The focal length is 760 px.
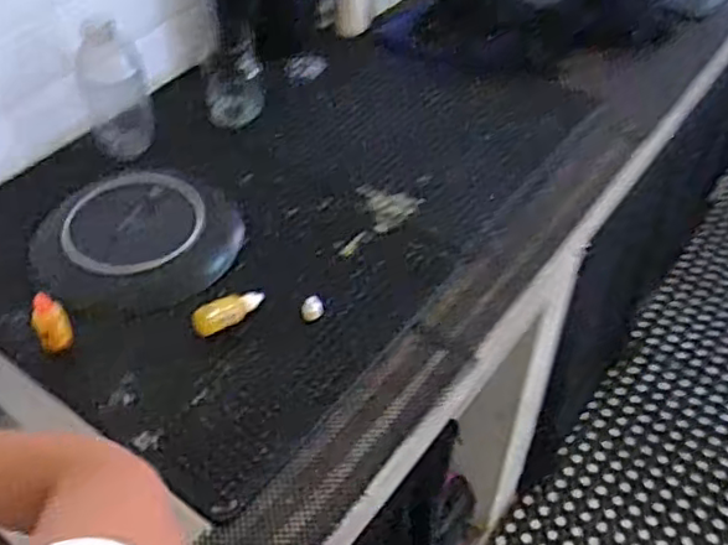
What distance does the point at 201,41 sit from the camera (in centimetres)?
109.4

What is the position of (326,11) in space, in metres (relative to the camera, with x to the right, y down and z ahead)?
(-0.063, -0.442, 1.292)

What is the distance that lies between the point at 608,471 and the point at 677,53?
0.886 metres

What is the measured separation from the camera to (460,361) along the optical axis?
840 millimetres

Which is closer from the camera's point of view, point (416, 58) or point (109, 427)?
point (109, 427)

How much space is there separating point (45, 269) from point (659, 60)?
0.991 meters

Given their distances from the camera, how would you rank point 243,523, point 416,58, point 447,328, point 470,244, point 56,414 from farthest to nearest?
1. point 416,58
2. point 470,244
3. point 447,328
4. point 56,414
5. point 243,523

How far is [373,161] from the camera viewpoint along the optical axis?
106.8 centimetres

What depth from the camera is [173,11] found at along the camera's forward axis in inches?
40.99

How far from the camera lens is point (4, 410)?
0.796 m

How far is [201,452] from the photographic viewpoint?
0.754 m

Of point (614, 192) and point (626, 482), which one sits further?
point (626, 482)

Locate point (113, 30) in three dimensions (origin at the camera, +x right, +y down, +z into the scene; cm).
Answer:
(-32.9, -31.8, 99.6)

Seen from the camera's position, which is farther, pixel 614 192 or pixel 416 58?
pixel 416 58

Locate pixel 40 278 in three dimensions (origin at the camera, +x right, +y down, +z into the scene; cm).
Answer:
(-39.5, 0.7, 92.5)

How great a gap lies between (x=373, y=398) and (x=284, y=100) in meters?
0.552

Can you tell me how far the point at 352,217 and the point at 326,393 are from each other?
268 mm

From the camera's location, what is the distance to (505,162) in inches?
41.15

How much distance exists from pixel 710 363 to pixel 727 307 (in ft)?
0.597

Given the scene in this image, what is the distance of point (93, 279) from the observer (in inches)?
36.28

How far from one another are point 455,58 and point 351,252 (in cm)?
47.3

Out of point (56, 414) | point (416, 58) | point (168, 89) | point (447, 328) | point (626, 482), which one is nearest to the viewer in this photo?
point (56, 414)

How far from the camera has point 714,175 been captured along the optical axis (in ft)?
6.909
